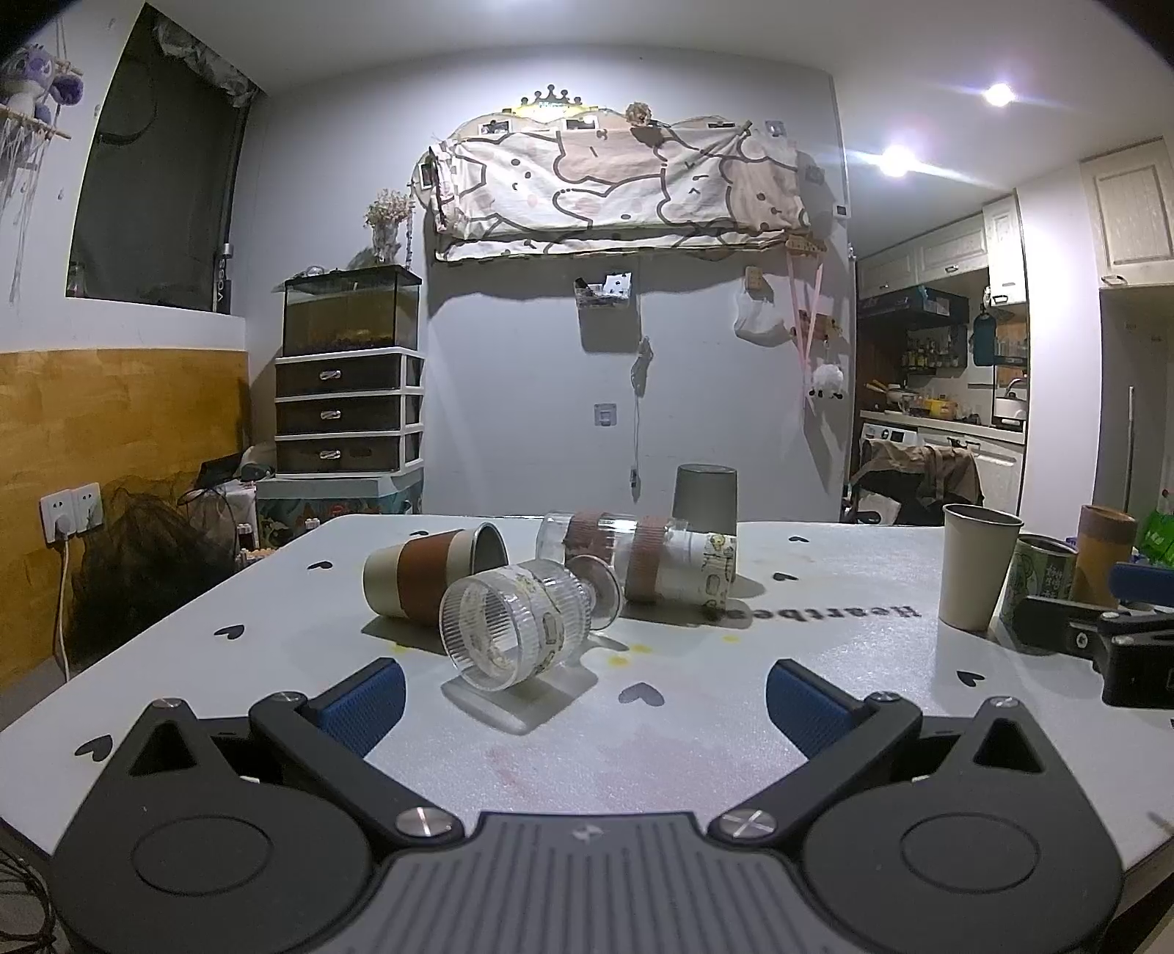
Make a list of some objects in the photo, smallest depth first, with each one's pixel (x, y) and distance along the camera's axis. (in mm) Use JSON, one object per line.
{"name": "clear plastic cup", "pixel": [501, 628], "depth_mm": 331}
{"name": "dark green cup", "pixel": [1043, 566], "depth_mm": 376}
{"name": "white paper cup", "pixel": [979, 542], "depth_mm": 391}
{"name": "brown cup", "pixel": [410, 580], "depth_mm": 407}
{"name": "white paper cup", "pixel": [695, 569], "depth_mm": 456}
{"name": "gray cup", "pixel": [706, 494], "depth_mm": 533}
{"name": "glass fish tank", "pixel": [377, 307], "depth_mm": 1129}
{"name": "flower vase", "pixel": [386, 244], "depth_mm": 1165}
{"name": "cartoon print cloth", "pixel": [502, 184], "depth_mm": 1183}

